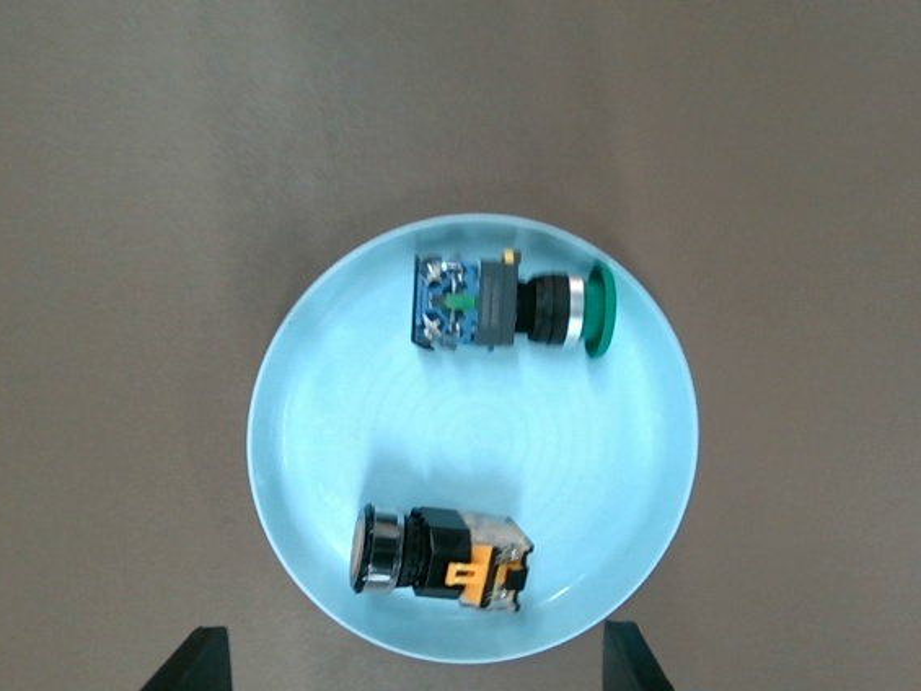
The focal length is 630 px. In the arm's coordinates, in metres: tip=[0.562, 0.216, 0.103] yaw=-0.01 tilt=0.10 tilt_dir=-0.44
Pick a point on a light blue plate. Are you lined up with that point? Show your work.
Light blue plate: pixel (572, 444)
Spot straight below the gripper: (414, 534)
Error right in the image ≈ 0.071 m
Error up in the image ≈ 0.026 m
Image right, in the arm's axes = (cos(yaw), sin(yaw)) = (cos(-0.01), sin(-0.01)) = (1.000, -0.010)
Image up, in the arm's axes = (-sin(yaw), cos(yaw)) = (0.010, 1.000)
Move = error right × image right + error up × image up = 0.071 × (1.000, -0.010) + 0.026 × (0.010, 1.000) = (0.071, 0.025) m
Goal = tip + move = (0.562, 0.216) + (0.071, 0.025) = (0.633, 0.241) m
Length of the move = √(0.071² + 0.025²) = 0.075 m
Lined up (within 0.02 m)? 0.075 ≥ 0.02, so no
